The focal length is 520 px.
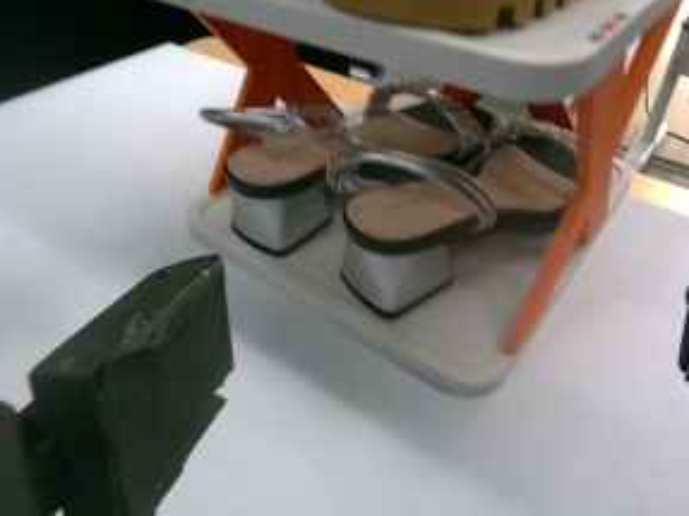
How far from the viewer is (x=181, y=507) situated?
0.236m

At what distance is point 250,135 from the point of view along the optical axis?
375mm

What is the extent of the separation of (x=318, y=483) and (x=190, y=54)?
513 mm

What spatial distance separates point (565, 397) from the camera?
0.258 metres

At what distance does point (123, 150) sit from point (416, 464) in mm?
356

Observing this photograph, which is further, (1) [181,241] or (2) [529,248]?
(1) [181,241]

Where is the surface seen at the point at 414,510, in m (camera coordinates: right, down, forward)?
(0.030, 0.109, 0.225)

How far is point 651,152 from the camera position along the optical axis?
1575 millimetres

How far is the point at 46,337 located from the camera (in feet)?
1.021

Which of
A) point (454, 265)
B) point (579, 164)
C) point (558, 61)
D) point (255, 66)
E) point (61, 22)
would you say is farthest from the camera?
point (61, 22)

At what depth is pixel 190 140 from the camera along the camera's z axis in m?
0.462

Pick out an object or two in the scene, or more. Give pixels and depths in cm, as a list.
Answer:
- heeled sandals (382, 214): 27.7 cm

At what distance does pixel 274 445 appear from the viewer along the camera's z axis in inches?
9.96

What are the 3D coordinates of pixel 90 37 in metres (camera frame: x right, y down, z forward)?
(-0.523, -0.459, 1.138)

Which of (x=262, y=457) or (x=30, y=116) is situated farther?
(x=30, y=116)

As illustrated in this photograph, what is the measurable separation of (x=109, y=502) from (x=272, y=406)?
204mm

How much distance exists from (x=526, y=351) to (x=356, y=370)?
0.094 meters

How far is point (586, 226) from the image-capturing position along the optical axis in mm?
299
